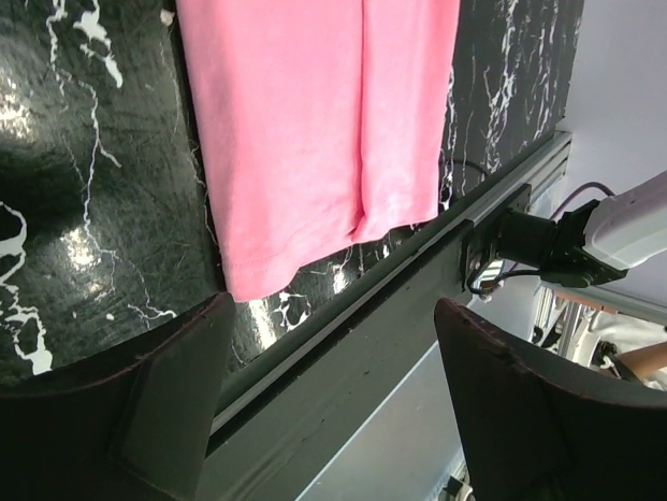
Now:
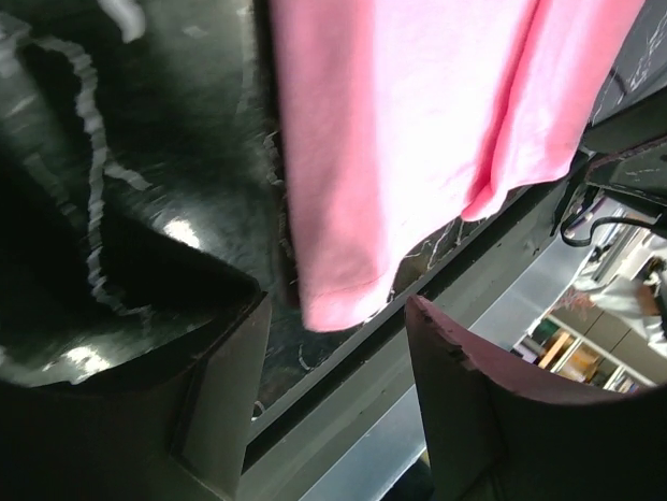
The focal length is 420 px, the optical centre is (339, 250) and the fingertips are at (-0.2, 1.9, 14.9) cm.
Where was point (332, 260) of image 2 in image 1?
[240, 236]
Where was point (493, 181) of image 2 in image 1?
[366, 209]
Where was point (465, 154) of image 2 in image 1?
[339, 189]
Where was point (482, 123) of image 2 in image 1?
[347, 169]
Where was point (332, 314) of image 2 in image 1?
[247, 284]
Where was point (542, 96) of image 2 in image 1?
[395, 158]
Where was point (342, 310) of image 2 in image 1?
[254, 281]
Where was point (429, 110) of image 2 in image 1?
[299, 150]
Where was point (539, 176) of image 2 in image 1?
[413, 218]
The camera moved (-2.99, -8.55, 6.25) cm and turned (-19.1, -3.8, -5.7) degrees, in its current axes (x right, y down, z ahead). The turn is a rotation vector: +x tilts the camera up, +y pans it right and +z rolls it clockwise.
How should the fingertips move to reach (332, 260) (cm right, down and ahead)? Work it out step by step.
Same point in image 1: (240, 236)
Lens distortion: small
Without the rotation = (240, 236) rotated by (19.1, 3.8, 5.7) degrees = (272, 81)
Disparity in y = 81 - 260 = -179 px
Pixels from centre = 81 - 250 = -169 px
Depth = (focal length * move down - pixels from centre * move ahead) / disparity = (420 * (-8.55) - (-169) * 6.25) / (-179) = (-3591 - (-1056.25)) / (-179) = -2534.75 / (-179) = 14.2 cm
Right of the camera = (x - centre x) * depth / focal length = (332 - 339) * 14.2 / 420 = -0.2 cm
Down from the camera = (y - centre y) * depth / focal length = (260 - 250) * 14.2 / 420 = 0.3 cm
From the fingertips = (right, down, depth) - fingertips = (-0.2, 0.3, 14.2) - (-0.2, 1.9, 14.9) = (0.0, -1.6, -0.7) cm
Between the fingers? maybe
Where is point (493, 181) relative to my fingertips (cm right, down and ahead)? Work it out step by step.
Same point in image 1: (366, 209)
Lens distortion: small
Without the rotation = (366, 209) rotated by (19.1, 3.8, 5.7) degrees = (410, 61)
Disparity in y = 61 - 181 = -120 px
Pixels from centre = 61 - 250 = -189 px
Depth = (focal length * move down - pixels from centre * move ahead) / disparity = (420 * (-8.55) - (-189) * 6.25) / (-120) = (-3591 - (-1181.25)) / (-120) = -2409.75 / (-120) = 20.1 cm
Right of the camera = (x - centre x) * depth / focal length = (493 - 339) * 20.1 / 420 = 7.4 cm
Down from the camera = (y - centre y) * depth / focal length = (181 - 250) * 20.1 / 420 = -3.3 cm
From the fingertips = (right, down, depth) - fingertips = (7.4, -3.3, 20.1) - (-0.2, 1.9, 14.9) = (7.6, -5.2, 5.2) cm
Between the fingers? no
